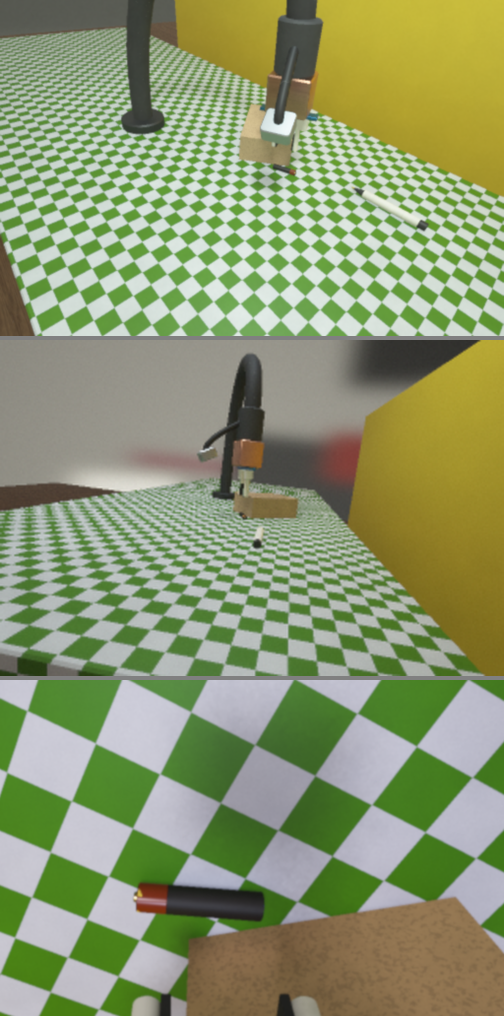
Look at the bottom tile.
Do you know how far the fingertips are from the battery at column 199, row 902?
(A) 1.2 in (B) 1.8 in (C) 2.6 in (D) 0.8 in
B
